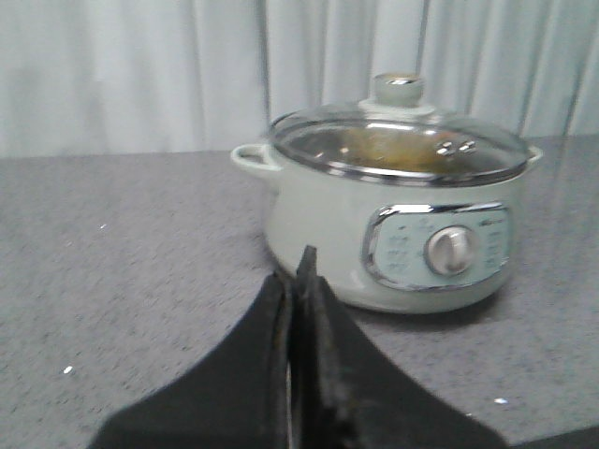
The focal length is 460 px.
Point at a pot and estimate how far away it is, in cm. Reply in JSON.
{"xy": [394, 235], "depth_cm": 34.3}
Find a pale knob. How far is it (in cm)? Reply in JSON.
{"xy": [398, 90], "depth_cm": 40.7}
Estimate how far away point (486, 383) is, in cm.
33.8
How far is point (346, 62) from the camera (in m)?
0.82
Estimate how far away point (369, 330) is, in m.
0.39
